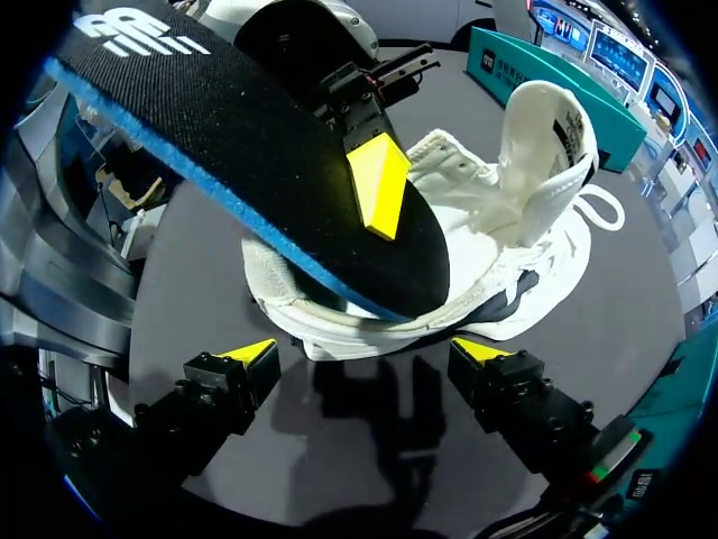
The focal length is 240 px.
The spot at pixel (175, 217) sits 26.6 centimetres from the camera.
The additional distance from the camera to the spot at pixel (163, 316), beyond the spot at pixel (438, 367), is 3.2 centimetres.
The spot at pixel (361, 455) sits 13.7 centimetres from the camera.
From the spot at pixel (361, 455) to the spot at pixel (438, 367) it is 9.4 centimetres.
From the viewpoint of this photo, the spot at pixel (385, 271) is 9.0 centimetres away.
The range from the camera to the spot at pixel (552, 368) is 14.9 centimetres.
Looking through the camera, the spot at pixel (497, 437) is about 13.1 centimetres away.
